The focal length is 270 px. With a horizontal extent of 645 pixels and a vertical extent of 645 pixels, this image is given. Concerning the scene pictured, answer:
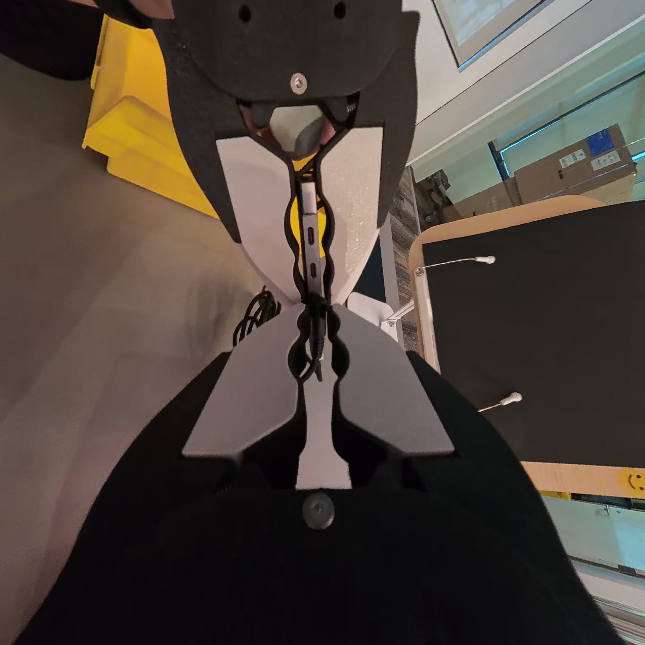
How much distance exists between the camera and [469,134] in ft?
9.622

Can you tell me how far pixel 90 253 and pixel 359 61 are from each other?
246 mm

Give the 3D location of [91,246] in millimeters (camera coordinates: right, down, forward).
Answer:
(-193, -64, 226)

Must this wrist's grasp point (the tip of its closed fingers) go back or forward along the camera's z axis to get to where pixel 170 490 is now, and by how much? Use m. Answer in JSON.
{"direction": "back", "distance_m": 0.088}

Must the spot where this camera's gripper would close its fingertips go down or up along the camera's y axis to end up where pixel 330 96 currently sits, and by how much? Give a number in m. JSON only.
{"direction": "up", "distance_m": 0.075}

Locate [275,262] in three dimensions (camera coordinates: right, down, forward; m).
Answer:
(-0.022, -0.029, 0.130)

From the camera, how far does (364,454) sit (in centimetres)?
6.9

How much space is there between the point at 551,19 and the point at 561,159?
3.528 ft

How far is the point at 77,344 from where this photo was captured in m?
0.207

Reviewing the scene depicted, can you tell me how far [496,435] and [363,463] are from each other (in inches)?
1.35

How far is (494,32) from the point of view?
2.352m

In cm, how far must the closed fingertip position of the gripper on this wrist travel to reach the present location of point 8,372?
21.3

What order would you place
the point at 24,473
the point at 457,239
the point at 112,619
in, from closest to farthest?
the point at 112,619 → the point at 24,473 → the point at 457,239

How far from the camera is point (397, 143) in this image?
0.112 m

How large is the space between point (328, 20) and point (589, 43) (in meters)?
3.555

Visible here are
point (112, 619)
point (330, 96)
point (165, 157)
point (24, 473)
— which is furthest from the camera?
point (165, 157)

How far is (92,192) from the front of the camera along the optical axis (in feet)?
0.768

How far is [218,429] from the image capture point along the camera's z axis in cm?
6.9

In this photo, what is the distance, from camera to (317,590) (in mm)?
41

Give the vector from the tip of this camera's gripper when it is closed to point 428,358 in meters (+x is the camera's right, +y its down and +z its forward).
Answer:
(0.136, 0.053, 0.198)

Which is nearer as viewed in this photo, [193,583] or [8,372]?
[193,583]

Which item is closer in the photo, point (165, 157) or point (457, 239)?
point (165, 157)

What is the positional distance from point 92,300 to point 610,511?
17.163ft

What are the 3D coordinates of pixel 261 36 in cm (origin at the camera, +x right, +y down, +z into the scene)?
(-2.0, -9.2, 8.7)

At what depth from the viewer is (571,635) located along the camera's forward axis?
0.038m

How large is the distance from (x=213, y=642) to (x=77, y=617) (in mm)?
20

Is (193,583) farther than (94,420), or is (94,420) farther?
(94,420)
